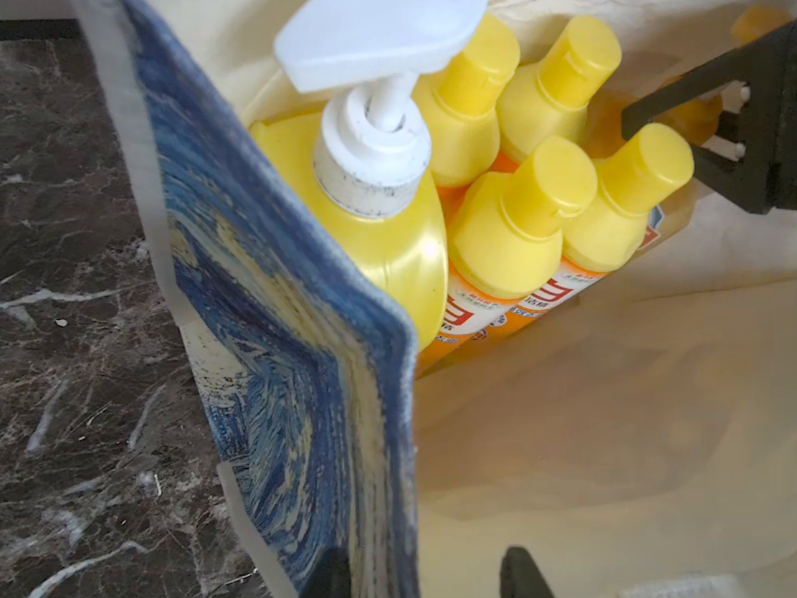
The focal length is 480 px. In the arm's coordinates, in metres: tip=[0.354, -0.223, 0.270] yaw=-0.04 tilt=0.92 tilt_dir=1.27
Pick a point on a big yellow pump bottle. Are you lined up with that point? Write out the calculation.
Big yellow pump bottle: at (382, 221)
Spot straight below the gripper: (298, 540)
Error right in the image: about -0.005 m (measured in the arm's xy plane; from this camera angle, the point appears right of the landing spot)
Error up in the image: about 0.094 m
Image right, in the arm's axes = (cos(yaw), sin(yaw)) = (cos(-0.04), sin(-0.04)) = (0.999, -0.040)
Image up, in the arm's axes = (-sin(yaw), cos(yaw)) = (0.040, 0.999)
Move = error right * image right + error up * image up = -0.005 * (0.999, -0.040) + 0.094 * (0.040, 0.999) = (-0.001, 0.094) m
New position = tip + move = (0.354, -0.223) + (-0.001, 0.094) = (0.353, -0.129) m
Distance to move = sqrt((-0.001)^2 + 0.094^2) = 0.094 m
Lined up (within 0.02 m)? 0.094 >= 0.02, so no
